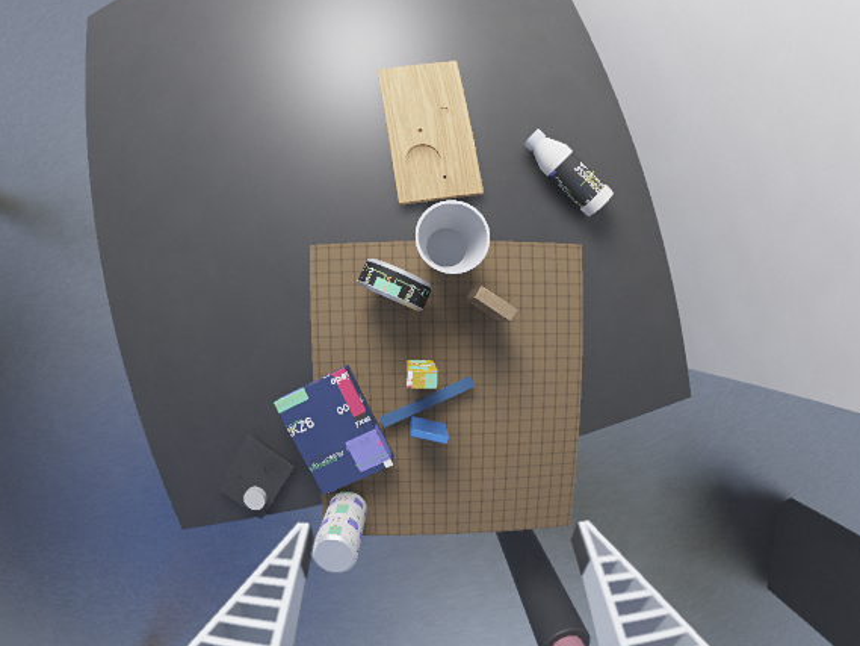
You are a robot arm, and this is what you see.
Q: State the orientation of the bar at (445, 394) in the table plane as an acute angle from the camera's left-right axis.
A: 25 degrees
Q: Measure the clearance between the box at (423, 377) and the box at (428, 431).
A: 5.5 centimetres
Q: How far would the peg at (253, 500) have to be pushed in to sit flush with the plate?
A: 1.3 centimetres
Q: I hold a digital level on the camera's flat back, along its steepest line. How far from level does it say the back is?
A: 3 degrees
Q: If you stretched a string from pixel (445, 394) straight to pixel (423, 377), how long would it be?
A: 10.0 centimetres
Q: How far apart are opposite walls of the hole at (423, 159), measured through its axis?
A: 4.6 centimetres
